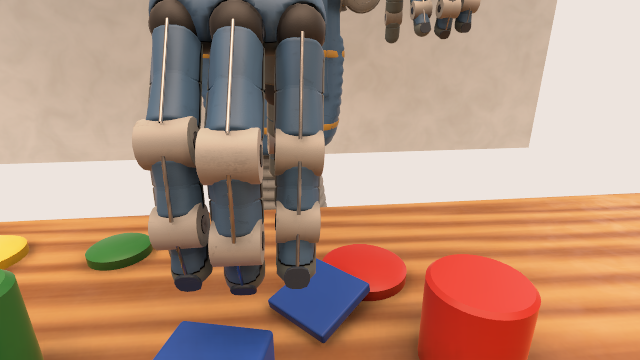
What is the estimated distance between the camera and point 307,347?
0.26m

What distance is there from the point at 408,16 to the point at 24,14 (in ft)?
14.27

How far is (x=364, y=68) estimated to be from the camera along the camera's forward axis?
428.4cm

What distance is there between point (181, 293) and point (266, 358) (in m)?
0.17

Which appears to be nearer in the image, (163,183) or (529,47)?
(163,183)

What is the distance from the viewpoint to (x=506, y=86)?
453.4 centimetres

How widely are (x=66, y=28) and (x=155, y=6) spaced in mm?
4851

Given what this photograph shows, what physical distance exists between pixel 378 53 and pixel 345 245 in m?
4.24

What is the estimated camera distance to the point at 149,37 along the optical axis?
12.931 feet

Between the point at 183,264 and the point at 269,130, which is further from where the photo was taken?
the point at 269,130

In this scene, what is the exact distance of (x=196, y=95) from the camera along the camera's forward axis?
184 millimetres

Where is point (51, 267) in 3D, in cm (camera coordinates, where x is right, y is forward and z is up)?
(-28.9, 36.6, -9.4)

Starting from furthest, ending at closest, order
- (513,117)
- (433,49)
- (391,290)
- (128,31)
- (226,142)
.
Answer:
(513,117), (433,49), (128,31), (391,290), (226,142)

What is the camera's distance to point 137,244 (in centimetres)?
38.6

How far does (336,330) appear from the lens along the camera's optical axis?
0.908ft

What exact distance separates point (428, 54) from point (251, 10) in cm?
460.3

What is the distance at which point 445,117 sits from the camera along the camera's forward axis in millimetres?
4591

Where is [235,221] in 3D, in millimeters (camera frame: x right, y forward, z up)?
(-41, 167, -20)

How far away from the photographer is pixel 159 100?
0.17 metres

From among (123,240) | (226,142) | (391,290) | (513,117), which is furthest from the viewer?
(513,117)

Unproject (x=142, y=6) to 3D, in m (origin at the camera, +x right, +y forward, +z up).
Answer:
(-1.999, 3.835, 1.954)

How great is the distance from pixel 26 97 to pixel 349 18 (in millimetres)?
3937

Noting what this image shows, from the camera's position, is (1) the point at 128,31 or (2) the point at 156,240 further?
(1) the point at 128,31
